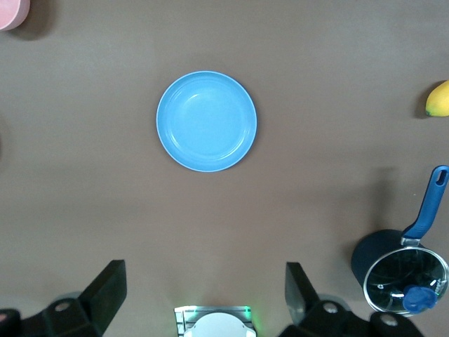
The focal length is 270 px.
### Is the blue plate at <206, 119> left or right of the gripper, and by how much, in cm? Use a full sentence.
Centering the tool tip on the blue plate at <206, 119> calls for a sideways translation of 2.5cm left.

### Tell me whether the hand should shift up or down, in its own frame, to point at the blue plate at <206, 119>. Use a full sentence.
For pointing at the blue plate at <206, 119>, the required vertical shift in the gripper's frame is up.

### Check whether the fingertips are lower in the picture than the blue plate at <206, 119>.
Yes.

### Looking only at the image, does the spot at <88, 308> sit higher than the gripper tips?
No.

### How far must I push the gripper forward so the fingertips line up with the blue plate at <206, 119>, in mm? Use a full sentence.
In the gripper's forward direction, the gap from the tips to the blue plate at <206, 119> measures 402mm.

